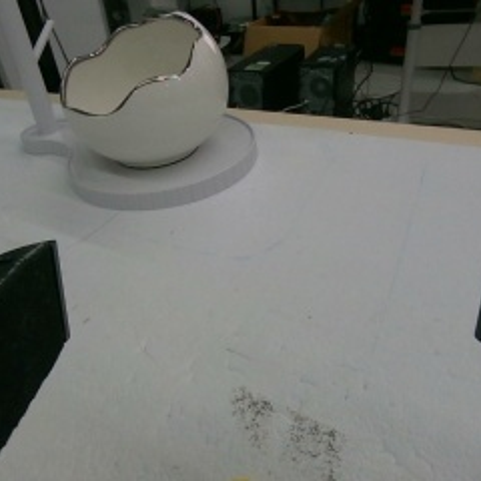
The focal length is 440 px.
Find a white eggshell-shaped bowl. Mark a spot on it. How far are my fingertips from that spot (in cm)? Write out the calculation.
Where the fingertips would meet: pixel (258, 265), depth ≈ 11.2 cm
White eggshell-shaped bowl: pixel (145, 87), depth ≈ 29.1 cm
Ahead = object depth - fingertip depth = 29.1 - 11.2 = 17.9 cm
Right of the fingertips ≈ -6.1 cm
Down from the fingertips ≈ -10.9 cm
Straight-line distance = sqrt(ahead^2 + right^2 + down^2) = sqrt(17.9^2 + (-6.1)^2 + (-10.9)^2) = 21.8 cm
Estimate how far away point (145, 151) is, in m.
0.326
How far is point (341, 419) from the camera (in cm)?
18.1
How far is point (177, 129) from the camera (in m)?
0.317
